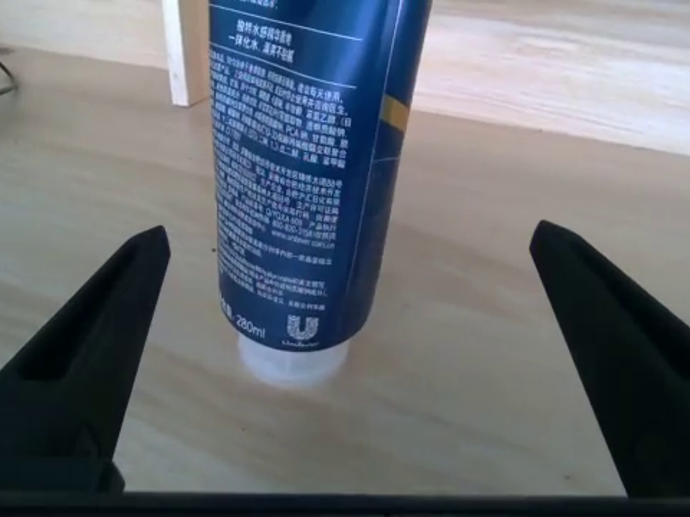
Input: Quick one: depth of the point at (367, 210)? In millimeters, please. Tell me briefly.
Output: Along the camera's viewing axis, the point at (367, 210) is 135 millimetres out.
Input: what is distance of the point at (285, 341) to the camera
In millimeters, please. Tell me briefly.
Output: From the lens, the point at (285, 341) is about 160 millimetres away.
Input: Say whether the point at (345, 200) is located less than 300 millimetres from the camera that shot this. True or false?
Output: true
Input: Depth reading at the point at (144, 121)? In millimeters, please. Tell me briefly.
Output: In this image, the depth of the point at (144, 121) is roughly 419 millimetres.
